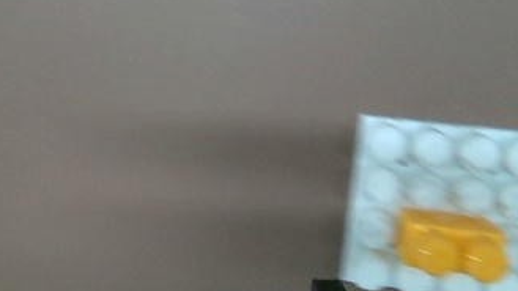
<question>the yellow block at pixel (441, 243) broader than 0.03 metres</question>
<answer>yes</answer>
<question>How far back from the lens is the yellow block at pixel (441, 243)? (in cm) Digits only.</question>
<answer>39.8</answer>
